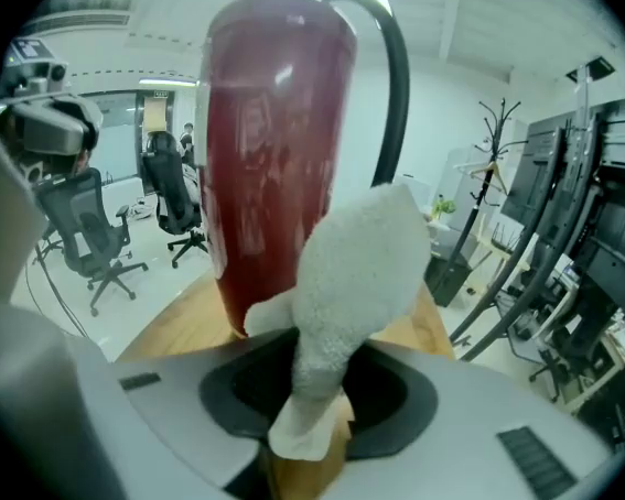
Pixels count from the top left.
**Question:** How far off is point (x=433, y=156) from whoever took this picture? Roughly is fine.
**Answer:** 1.61 m.

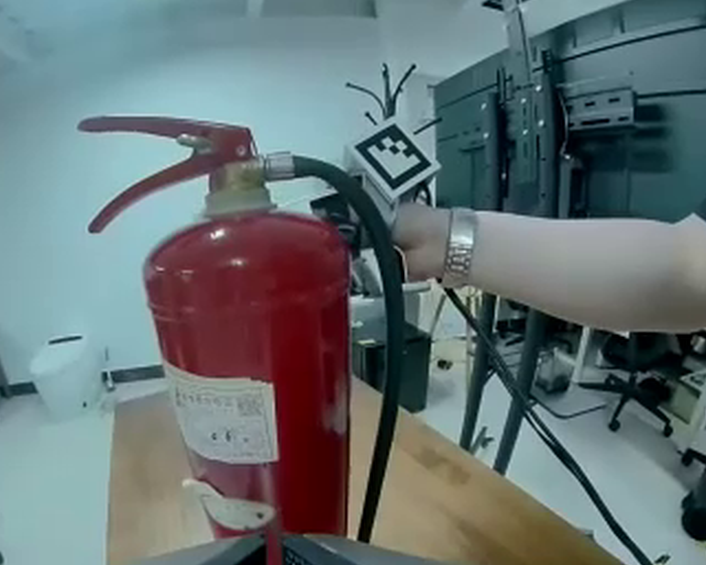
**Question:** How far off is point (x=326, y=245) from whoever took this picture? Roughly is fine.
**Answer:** 0.17 m.

